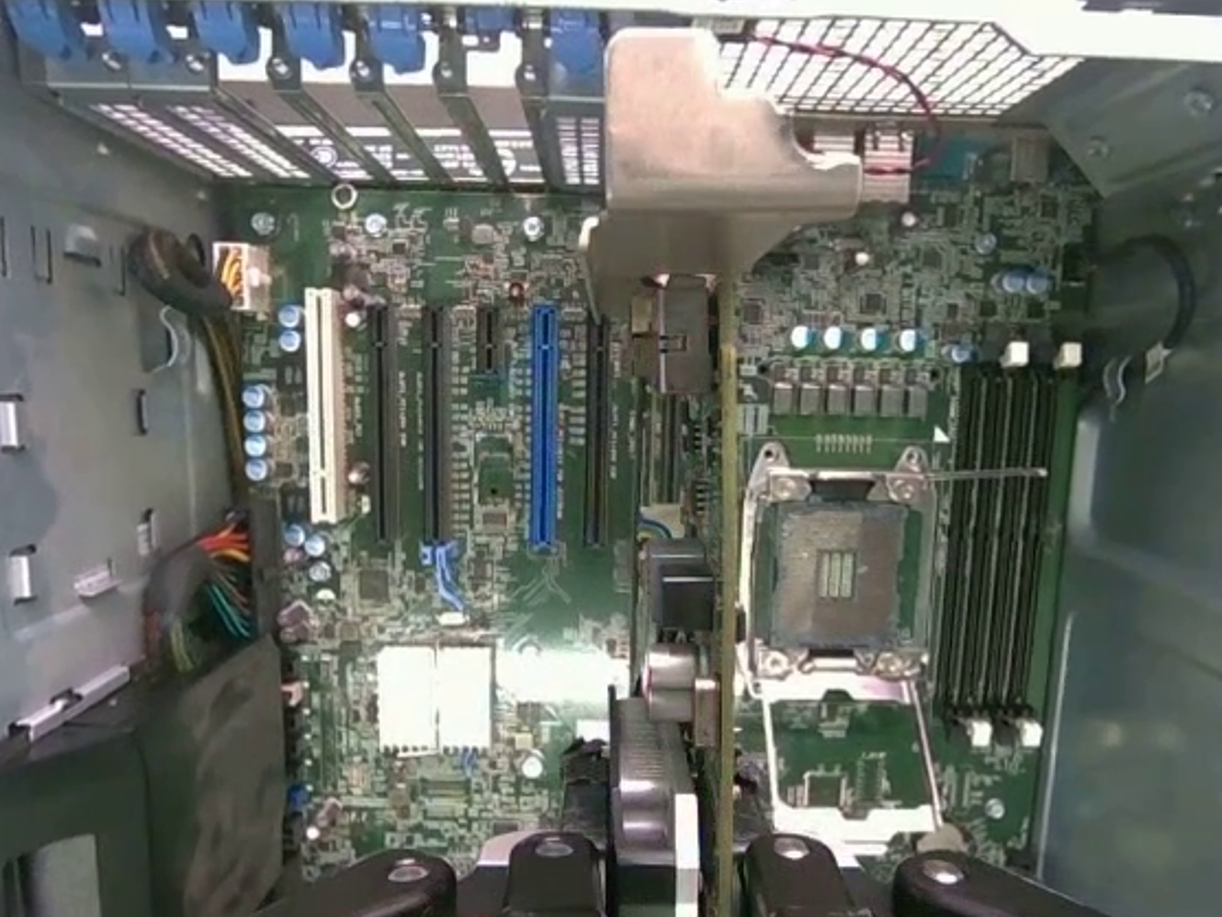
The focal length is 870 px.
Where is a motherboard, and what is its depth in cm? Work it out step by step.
Location: (468, 453)
Opposite edges: (286, 525), (1062, 508)
Apparent size = √((1062 − 286)² + (525 − 508)²) = 776 px
Actual size ≈ 30.3 cm
Depth = focal length × actual size / apparent size = 870 × 30.3 / 776 = 34.0 cm
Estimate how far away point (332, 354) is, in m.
0.314
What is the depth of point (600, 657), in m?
0.345
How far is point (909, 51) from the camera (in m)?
0.219
